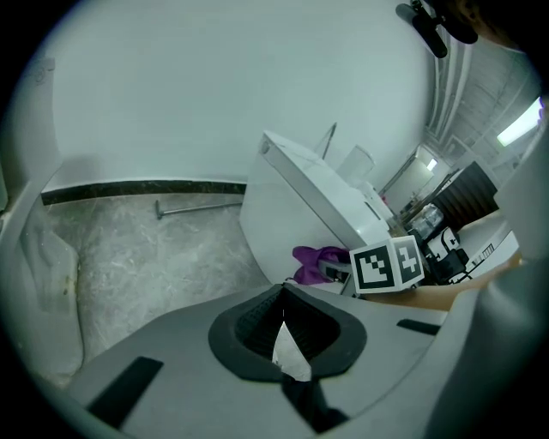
Checking the toilet at x=299, y=205 against the metal rod at x=194, y=208, the one with less depth is the toilet.
From the viewpoint of this photo, the spot at pixel x=358, y=126 is 99.2 cm away.
The distance between the camera and the spot at pixel x=371, y=266 comes out to 14.5 cm.
The vector from the spot at pixel x=363, y=142 to the metal rod at x=194, y=208 has a length of 176.2 cm.
